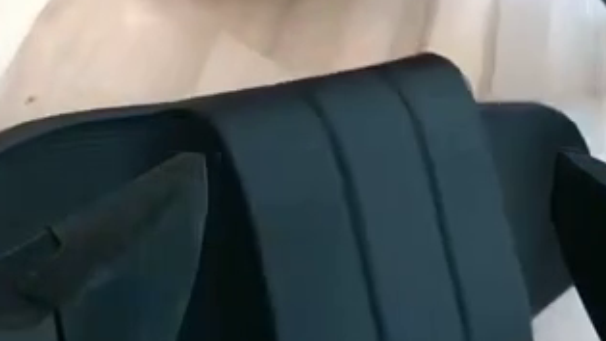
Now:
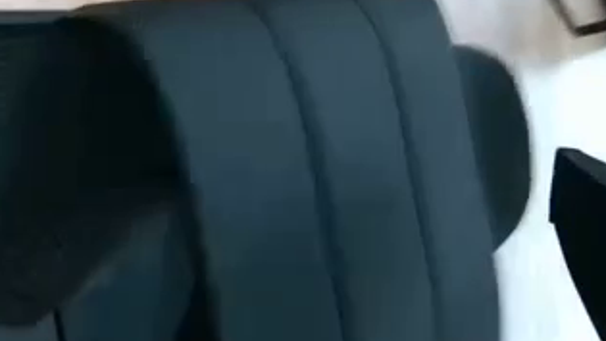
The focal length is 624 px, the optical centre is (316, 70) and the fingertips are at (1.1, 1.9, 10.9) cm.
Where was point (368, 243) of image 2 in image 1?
[405, 280]
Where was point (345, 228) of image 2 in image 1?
[382, 276]
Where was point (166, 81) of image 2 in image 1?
[239, 162]
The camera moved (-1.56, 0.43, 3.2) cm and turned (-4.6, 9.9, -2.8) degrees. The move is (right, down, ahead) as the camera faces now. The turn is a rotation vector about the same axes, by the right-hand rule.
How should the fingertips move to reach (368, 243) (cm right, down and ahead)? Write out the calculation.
Match in image 1: (405, 280)
Lens distortion: small
Corrected for the turn = (405, 280) rotated by (4.6, -9.9, 2.8) degrees = (287, 225)
Shift in x = 287 - 368 = -81 px
Pixels from centre = 287 - 316 = -29 px
Depth = (focal length * move right - pixels from centre * move ahead) / shift = (624 * (-1.56) - (-29) * 3.2) / (-81) = (-973.44 - (-92.8)) / (-81) = -880.64 / (-81) = 10.9 cm
Right of the camera = (x - centre x) * depth / focal length = (368 - 316) * 10.9 / 624 = 0.9 cm
Down from the camera = (y - centre y) * depth / focal length = (243 - 70) * 10.9 / 624 = 3.0 cm
From the fingertips = (right, down, depth) - fingertips = (0.9, 3.0, 10.9) - (1.1, 1.9, 10.9) = (-0.2, 1.1, 0.0) cm
Between the fingers? maybe
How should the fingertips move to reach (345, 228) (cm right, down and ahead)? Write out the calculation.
Match in image 1: (382, 276)
Lens distortion: small
Corrected for the turn = (382, 276) rotated by (4.6, -9.9, 2.8) degrees = (265, 222)
Shift in x = 265 - 345 = -80 px
Pixels from centre = 265 - 316 = -51 px
Depth = (focal length * move right - pixels from centre * move ahead) / shift = (624 * (-1.56) - (-51) * 3.2) / (-80) = (-973.44 - (-163.2)) / (-80) = -810.24 / (-80) = 10.1 cm
Right of the camera = (x - centre x) * depth / focal length = (345 - 316) * 10.1 / 624 = 0.5 cm
Down from the camera = (y - centre y) * depth / focal length = (228 - 70) * 10.1 / 624 = 2.6 cm
From the fingertips = (right, down, depth) - fingertips = (0.5, 2.6, 10.1) - (1.1, 1.9, 10.9) = (-0.6, 0.7, -0.8) cm
Between the fingers? yes
